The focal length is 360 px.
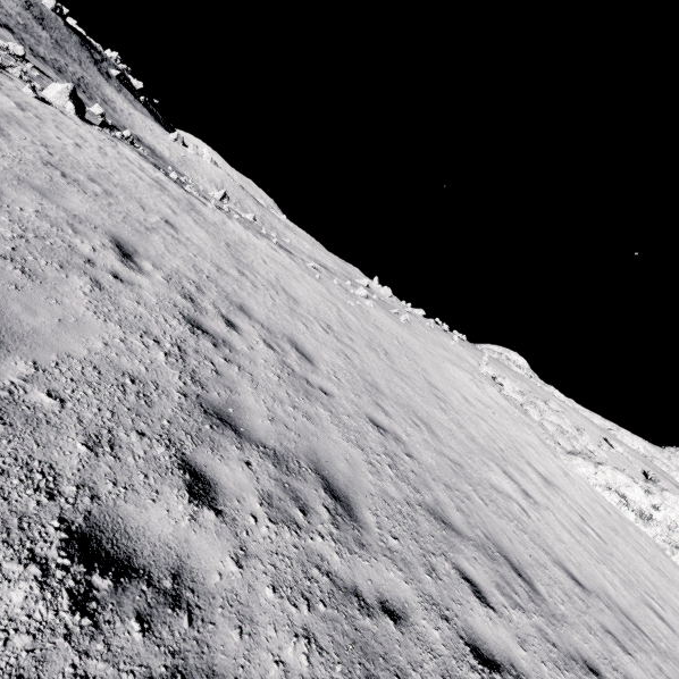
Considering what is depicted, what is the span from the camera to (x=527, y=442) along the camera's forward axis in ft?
51.1

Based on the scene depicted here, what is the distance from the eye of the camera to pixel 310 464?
4896 mm

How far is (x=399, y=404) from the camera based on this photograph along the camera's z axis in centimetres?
993

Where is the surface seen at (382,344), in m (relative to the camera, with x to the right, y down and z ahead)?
(1.70, 0.19, 14.44)

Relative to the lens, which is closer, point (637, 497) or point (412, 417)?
point (412, 417)

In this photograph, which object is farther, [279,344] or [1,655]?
[279,344]

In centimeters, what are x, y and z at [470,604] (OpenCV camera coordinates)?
(167, 337, 467)

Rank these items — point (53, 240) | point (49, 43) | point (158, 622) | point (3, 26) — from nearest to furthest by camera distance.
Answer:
point (158, 622) < point (53, 240) < point (3, 26) < point (49, 43)

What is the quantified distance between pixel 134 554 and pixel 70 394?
1582 millimetres

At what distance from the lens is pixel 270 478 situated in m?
4.14

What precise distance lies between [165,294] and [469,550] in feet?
21.6

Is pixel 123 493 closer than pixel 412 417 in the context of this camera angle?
Yes

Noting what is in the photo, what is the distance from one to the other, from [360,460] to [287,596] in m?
3.02

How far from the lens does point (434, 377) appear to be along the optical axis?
49.5ft

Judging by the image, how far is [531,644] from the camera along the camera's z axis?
4.85m

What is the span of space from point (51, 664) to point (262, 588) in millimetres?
1431

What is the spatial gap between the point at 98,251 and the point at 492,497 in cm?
958

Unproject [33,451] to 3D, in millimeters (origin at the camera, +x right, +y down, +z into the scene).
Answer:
(-2181, 795, 2627)

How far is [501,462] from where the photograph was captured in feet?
37.4

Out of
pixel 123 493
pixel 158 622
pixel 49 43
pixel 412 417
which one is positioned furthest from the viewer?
pixel 49 43

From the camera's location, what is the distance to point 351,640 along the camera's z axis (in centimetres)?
310

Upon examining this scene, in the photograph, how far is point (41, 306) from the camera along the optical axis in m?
3.99

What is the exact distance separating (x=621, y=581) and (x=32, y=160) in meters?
17.3
